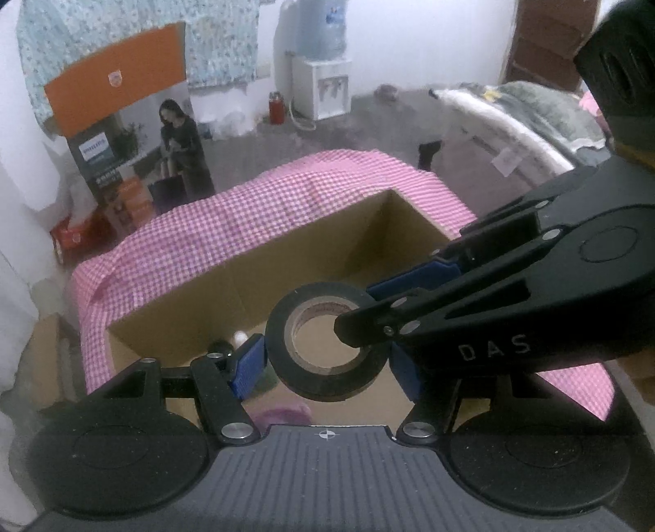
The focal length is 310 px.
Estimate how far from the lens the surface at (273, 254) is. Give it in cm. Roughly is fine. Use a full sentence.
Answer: The camera sees the surface at (273, 254) at a depth of 27 cm.
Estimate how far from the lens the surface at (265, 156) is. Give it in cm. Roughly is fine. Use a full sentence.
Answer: The camera sees the surface at (265, 156) at a depth of 135 cm.
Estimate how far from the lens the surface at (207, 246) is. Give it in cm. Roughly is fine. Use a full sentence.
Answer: The camera sees the surface at (207, 246) at a depth of 39 cm.
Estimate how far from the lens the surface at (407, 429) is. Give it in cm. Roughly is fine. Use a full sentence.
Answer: The camera sees the surface at (407, 429) at a depth of 7 cm.
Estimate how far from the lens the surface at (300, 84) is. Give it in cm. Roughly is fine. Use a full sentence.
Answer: The camera sees the surface at (300, 84) at a depth of 148 cm.
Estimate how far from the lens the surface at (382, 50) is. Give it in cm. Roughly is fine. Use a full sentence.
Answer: The camera sees the surface at (382, 50) at a depth of 159 cm.
